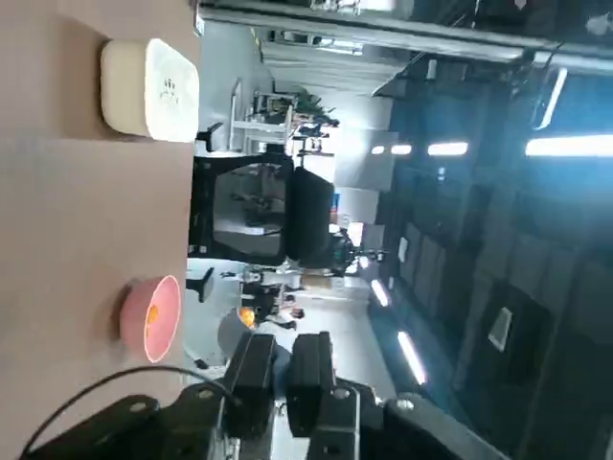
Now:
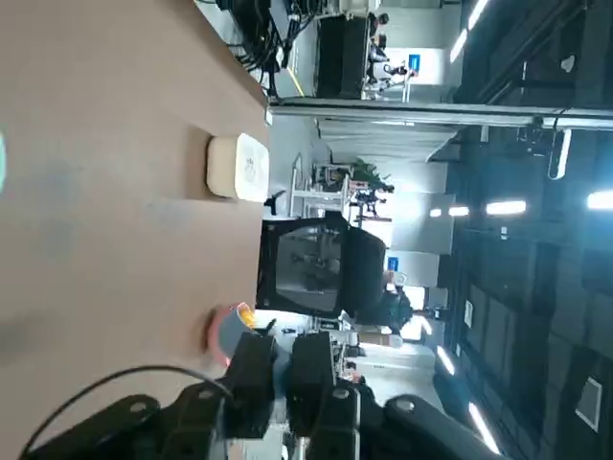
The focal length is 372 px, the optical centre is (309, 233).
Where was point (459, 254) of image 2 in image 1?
[397, 192]
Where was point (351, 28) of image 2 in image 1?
out of view
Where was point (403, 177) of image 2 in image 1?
[348, 112]
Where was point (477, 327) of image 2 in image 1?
[410, 262]
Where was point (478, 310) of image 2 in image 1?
[412, 247]
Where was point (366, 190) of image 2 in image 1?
[310, 123]
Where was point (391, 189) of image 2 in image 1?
[335, 123]
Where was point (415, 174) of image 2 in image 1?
[359, 109]
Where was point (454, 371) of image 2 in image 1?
[386, 303]
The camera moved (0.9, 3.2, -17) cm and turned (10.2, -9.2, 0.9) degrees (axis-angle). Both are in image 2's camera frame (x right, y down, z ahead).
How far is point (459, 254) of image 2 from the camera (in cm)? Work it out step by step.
Same point in image 1: (397, 192)
Lens distortion: small
Without the rotation = (397, 192) rotated by (-10.2, 9.2, -0.9) degrees = (463, 256)
Disparity in x = 463 - 459 = 4 px, too small to triangulate
Depth by eye ≈ 677.2 cm
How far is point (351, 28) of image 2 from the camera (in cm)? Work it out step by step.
Same point in image 1: out of view, so can't triangulate
Depth by eye ≈ 503.5 cm
